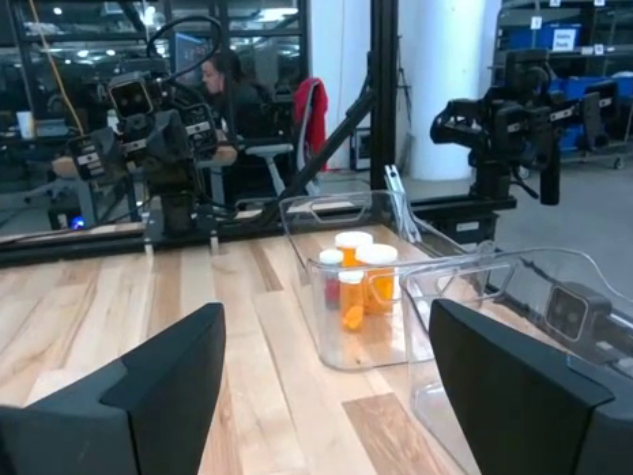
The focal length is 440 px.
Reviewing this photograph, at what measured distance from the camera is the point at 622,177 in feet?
13.95

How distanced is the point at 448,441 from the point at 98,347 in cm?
34.8

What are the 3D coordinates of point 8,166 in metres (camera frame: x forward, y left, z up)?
(3.389, 2.501, 0.577)

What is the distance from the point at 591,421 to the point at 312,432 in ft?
0.99

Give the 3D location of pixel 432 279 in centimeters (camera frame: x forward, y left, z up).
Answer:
(32.4, -8.2, -3.1)

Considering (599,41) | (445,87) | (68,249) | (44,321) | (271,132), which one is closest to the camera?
(44,321)

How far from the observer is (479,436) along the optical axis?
0.09 meters

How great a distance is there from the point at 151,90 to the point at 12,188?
3700 mm

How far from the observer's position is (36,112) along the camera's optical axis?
3272 mm

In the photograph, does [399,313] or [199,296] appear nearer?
[399,313]

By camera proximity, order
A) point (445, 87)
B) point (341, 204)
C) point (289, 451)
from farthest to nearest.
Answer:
1. point (445, 87)
2. point (341, 204)
3. point (289, 451)

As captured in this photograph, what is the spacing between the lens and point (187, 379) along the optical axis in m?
0.08

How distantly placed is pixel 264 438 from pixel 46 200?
395.5 centimetres

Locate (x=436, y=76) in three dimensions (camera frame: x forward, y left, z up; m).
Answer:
(3.776, -0.992, 1.342)

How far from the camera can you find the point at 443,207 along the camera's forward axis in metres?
0.85

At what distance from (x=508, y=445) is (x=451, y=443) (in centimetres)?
27.8

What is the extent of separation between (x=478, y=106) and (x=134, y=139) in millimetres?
625

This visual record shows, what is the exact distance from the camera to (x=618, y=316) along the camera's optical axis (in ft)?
1.34

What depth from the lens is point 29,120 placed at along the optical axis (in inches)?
123.42

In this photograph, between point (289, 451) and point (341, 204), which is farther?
point (341, 204)

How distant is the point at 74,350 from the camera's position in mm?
440

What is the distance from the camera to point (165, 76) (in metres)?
0.57

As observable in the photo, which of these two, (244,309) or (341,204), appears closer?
(244,309)
